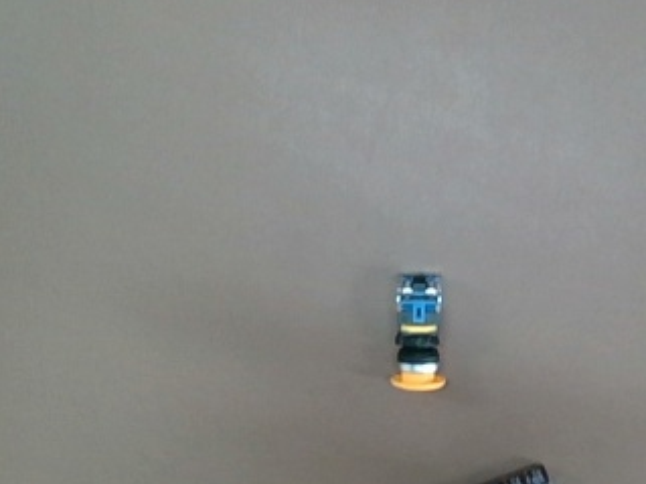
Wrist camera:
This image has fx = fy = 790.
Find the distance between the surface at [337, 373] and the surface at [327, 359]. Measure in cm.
1.3 centimeters
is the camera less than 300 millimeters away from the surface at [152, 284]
no
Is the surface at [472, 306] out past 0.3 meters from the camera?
yes
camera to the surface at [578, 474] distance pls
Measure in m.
0.544 meters
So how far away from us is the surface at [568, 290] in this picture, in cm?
54.3 centimeters
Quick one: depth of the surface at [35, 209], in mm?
596 millimeters
